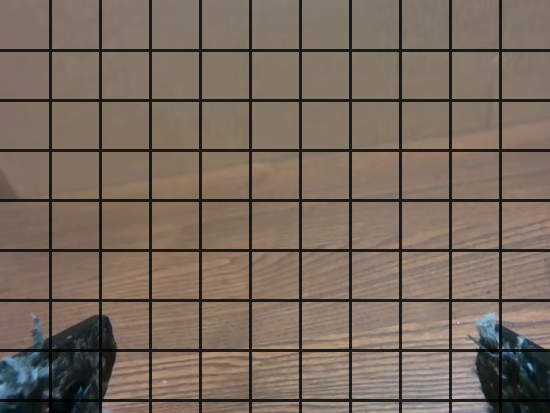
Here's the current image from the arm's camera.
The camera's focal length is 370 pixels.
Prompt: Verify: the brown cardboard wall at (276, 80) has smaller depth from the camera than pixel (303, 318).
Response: no

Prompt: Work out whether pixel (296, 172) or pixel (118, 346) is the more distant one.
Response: pixel (296, 172)

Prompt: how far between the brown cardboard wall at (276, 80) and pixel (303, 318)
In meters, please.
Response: 0.379 m

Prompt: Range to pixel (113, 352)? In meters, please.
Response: 0.101 m

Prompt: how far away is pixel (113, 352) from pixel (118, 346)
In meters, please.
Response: 0.266 m

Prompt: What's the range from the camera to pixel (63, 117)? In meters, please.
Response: 0.609 m

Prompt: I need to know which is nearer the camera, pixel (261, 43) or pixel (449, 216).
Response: pixel (449, 216)

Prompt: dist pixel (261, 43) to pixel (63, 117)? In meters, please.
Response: 0.335 m

